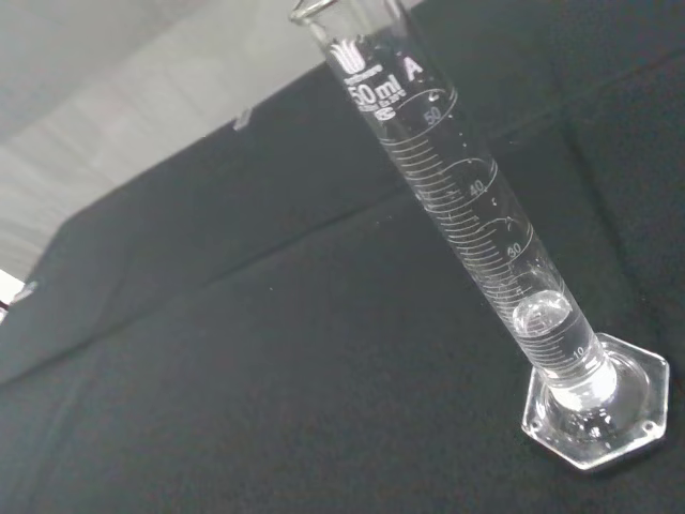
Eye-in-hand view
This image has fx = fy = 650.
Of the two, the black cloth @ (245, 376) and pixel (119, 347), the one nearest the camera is the black cloth @ (245, 376).
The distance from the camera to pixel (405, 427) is 32.6 cm.
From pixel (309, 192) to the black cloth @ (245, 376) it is 19.5 cm.
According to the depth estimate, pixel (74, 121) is 103.9 cm from the camera.
